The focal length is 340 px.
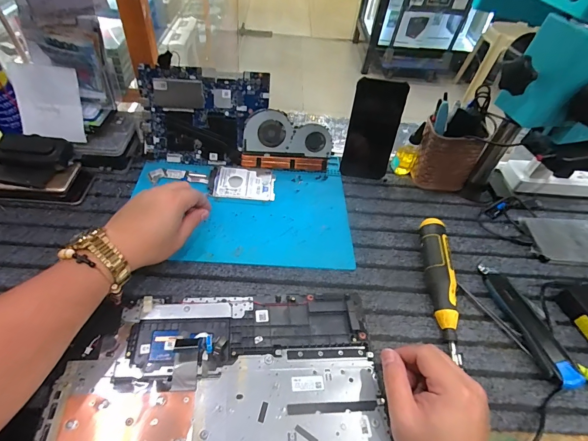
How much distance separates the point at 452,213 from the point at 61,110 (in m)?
0.662

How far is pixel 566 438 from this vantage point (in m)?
0.389

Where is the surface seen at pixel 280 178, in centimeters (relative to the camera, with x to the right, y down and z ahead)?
(-2.5, -7.4, 60.3)

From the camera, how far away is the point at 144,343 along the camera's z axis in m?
0.391

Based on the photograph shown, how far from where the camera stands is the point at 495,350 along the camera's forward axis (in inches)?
17.35

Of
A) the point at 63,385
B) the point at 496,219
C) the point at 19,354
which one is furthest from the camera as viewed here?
the point at 496,219

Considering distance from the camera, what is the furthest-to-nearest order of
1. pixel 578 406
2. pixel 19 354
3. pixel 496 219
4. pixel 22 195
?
pixel 496 219, pixel 22 195, pixel 578 406, pixel 19 354

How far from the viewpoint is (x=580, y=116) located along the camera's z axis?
38.8cm

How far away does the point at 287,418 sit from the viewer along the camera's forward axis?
359mm

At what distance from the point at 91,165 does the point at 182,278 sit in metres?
0.286

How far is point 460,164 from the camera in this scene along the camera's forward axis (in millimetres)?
590

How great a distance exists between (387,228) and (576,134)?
0.256 metres

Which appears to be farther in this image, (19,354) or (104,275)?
(104,275)

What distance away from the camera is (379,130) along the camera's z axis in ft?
1.968

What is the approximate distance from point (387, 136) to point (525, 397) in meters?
0.409

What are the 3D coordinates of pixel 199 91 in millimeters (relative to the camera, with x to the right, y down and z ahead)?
(-156, -212, 556)

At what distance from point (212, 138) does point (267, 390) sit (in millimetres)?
406

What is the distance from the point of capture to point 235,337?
40.9cm

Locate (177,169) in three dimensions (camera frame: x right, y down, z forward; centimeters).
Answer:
(-20.7, -9.0, 59.4)

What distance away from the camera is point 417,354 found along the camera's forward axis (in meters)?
0.361

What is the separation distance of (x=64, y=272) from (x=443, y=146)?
55.0 centimetres

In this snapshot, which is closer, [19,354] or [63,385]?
[19,354]

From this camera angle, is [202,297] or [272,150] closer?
[202,297]
